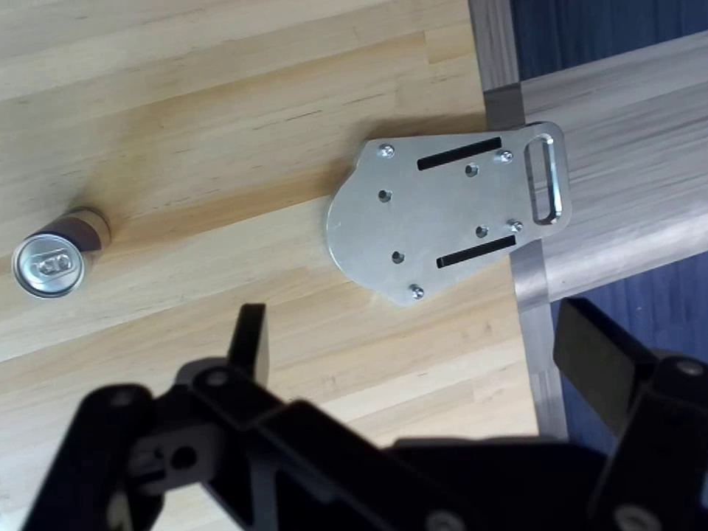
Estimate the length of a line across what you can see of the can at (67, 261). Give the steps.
Actual size: about 5.1 cm
Opposite edges: (45, 225), (81, 282)
Apparent size = sqrt((81 - 45)^2 + (282 - 225)^2) = 67 px
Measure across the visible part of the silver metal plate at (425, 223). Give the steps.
Actual size: about 16.4 cm
Opposite edges: (440, 135), (455, 283)
Apparent size = sqrt((455 - 440)^2 + (283 - 135)^2) = 149 px
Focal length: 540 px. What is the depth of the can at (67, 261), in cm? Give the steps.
Depth = focal length * actual size / apparent size = 540 * 5.1 / 67 = 41.1 cm
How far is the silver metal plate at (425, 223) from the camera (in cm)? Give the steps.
Depth = focal length * actual size / apparent size = 540 * 16.4 / 149 = 59.4 cm
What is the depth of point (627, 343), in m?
0.130
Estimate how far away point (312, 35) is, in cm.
52.2
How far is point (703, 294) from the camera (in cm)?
172.8
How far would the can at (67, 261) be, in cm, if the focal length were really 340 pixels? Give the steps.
Depth = focal length * actual size / apparent size = 340 * 5.1 / 67 = 25.9 cm
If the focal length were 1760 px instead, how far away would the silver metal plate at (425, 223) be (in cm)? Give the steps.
Depth = focal length * actual size / apparent size = 1760 * 16.4 / 149 = 193.7 cm
